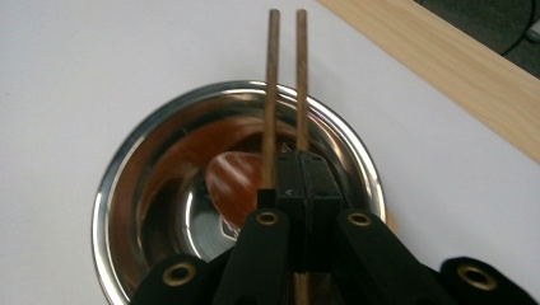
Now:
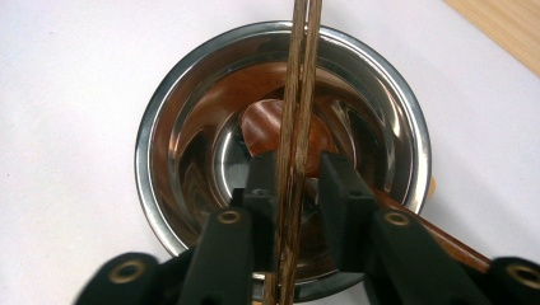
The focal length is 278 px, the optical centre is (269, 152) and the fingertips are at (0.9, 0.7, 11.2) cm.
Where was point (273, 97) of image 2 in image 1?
[236, 149]
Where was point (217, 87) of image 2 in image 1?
[179, 143]
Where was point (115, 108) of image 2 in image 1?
[74, 168]
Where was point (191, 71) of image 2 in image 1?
[153, 132]
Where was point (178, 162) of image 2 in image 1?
[140, 226]
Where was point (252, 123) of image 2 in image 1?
[216, 176]
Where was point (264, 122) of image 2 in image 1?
[228, 175]
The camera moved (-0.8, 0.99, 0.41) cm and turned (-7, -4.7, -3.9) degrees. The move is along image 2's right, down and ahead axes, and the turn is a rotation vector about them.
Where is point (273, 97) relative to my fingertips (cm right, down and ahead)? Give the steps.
In image 1: (236, 149)
Lens distortion: small
With the camera's turn undone = (236, 149) rotated by (7, 4.7, 3.9) degrees = (260, 113)
Shift in y = 113 − 97 = 16 px
Pixels from centre = 113 − 152 = -39 px
Depth = (focal length × move down − pixels from centre × move ahead) ÷ shift = (278 × 0.99 − (-39) × 0.41) ÷ 16 = (275.22 − (-15.99)) ÷ 16 = 291.21 ÷ 16 = 18.2 cm
Right of the camera = (x − centre x) × depth ÷ focal length = (273 − 269) × 18.2 ÷ 278 = 0.3 cm
Down from the camera = (y − centre y) × depth ÷ focal length = (97 − 152) × 18.2 ÷ 278 = -3.6 cm
Offset = (right, down, depth) − fingertips = (0.3, -3.6, 18.2) − (0.9, 0.7, 11.2) = (-0.6, -4.3, 7.0) cm
Between the fingers? no
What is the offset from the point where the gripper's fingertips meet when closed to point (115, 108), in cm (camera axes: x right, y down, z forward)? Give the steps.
In image 1: (74, 168)
Lens distortion: small
With the camera's turn undone = (74, 168) rotated by (7, 4.7, 3.9) degrees = (106, 122)
Shift in y = 122 − 108 = 14 px
Pixels from centre = 122 − 152 = -30 px
Depth = (focal length × move down − pixels from centre × move ahead) ÷ shift = (278 × 0.99 − (-30) × 0.41) ÷ 14 = (275.22 − (-12.3)) ÷ 14 = 287.52 ÷ 14 = 20.5 cm
Right of the camera ≈ -11.5 cm
Down from the camera ≈ -3.3 cm
Offset = (right, down, depth) − fingertips = (-11.5, -3.3, 20.5) − (0.9, 0.7, 11.2) = (-12.4, -4.0, 9.3) cm
Between the fingers? no
